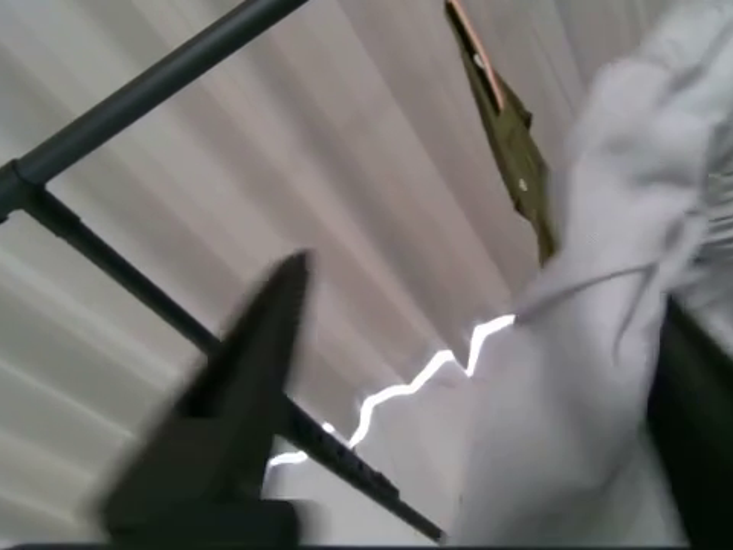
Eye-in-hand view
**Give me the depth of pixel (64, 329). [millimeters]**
1206mm or so.

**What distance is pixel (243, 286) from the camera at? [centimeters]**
124.8cm or so.

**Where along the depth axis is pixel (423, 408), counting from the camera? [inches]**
Estimated at 59.3in.

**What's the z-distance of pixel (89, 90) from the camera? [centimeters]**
Close to 92.9cm.

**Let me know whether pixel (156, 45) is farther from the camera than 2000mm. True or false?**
false

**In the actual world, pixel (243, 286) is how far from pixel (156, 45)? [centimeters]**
55.7cm

